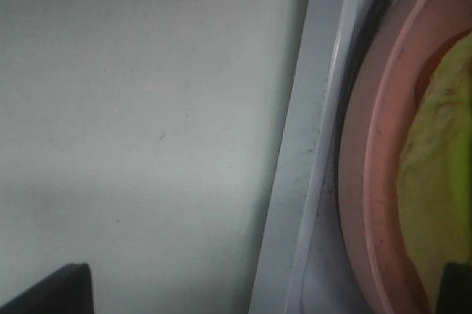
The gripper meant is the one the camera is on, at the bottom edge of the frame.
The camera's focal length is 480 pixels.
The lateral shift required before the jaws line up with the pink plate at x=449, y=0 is 0.09 m right.
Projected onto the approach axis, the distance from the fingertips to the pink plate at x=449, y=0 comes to 0.14 m.
